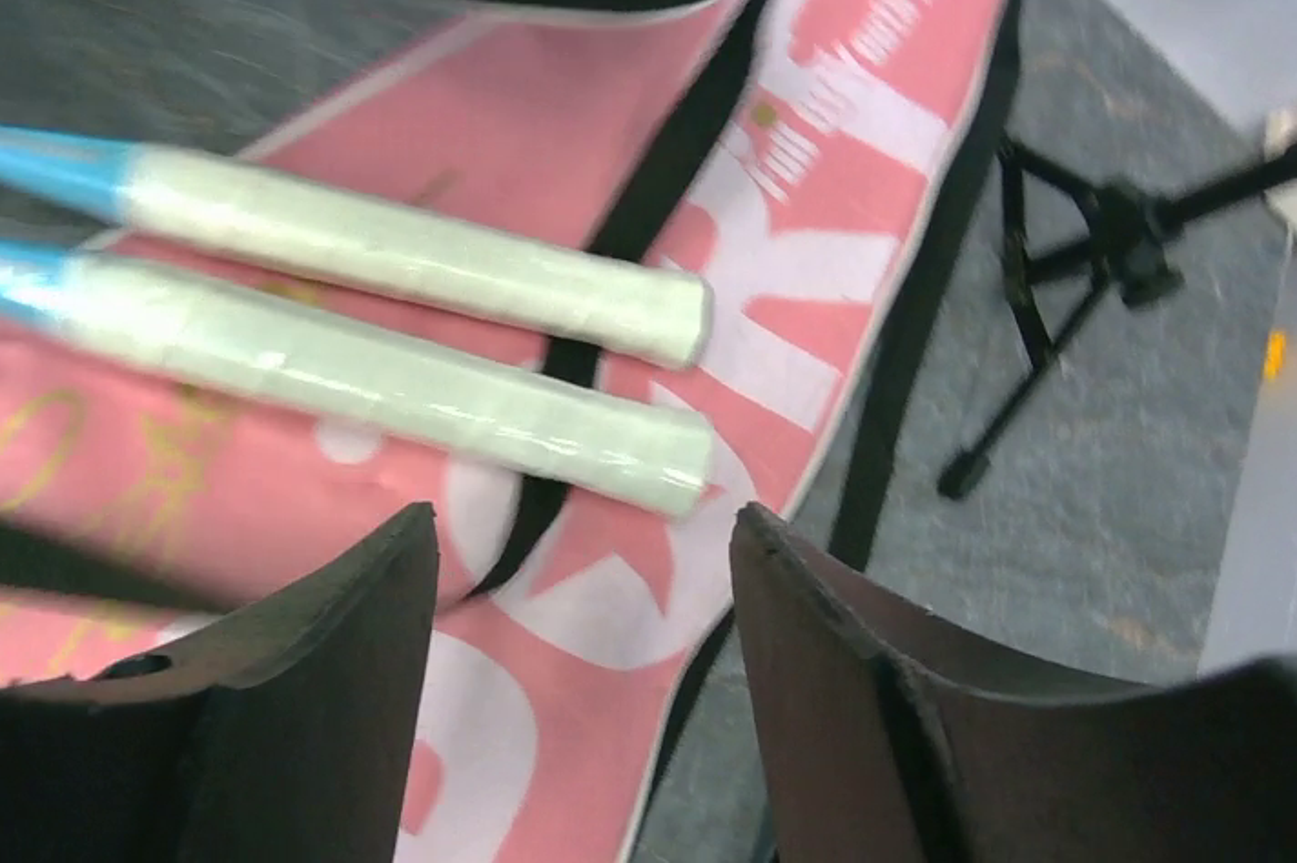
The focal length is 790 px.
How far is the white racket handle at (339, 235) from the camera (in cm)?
21.6
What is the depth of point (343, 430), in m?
0.217
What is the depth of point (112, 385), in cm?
20.3
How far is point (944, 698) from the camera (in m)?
0.062
